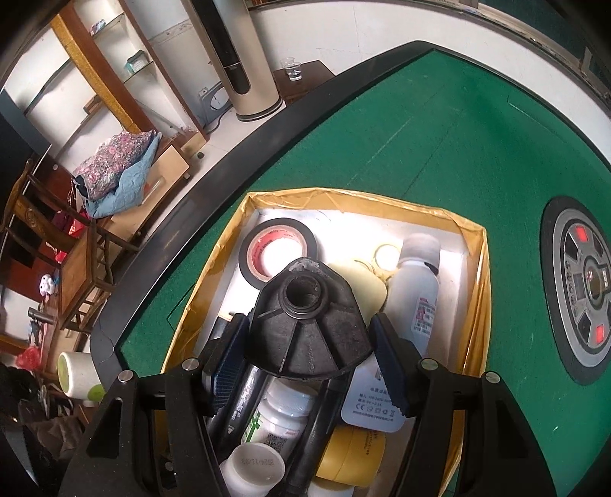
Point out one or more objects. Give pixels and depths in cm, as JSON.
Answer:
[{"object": "black tape roll", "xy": [278, 252], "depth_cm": 17.3}, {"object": "black ribbed plastic cone", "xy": [305, 324], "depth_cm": 10.4}]

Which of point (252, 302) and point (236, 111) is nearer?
point (252, 302)

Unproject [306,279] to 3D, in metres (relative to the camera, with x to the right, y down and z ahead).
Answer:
(0.000, 0.010, 0.111)

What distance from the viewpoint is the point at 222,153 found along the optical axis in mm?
1362

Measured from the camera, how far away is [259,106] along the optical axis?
1378mm

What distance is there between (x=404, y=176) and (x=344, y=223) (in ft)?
0.283

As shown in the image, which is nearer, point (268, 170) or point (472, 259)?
point (472, 259)

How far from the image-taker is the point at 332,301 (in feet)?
0.359

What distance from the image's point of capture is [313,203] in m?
0.162

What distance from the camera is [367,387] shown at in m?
0.112

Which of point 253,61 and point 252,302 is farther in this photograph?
point 253,61

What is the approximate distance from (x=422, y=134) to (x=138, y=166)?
1.314 m

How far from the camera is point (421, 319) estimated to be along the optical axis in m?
0.114

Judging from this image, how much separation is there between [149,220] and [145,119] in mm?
687

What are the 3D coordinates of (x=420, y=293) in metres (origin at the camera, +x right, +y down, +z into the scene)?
(0.064, 0.019, 0.120)

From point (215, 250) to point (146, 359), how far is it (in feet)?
0.446

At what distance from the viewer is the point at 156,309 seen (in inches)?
7.38

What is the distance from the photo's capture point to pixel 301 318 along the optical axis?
0.338ft
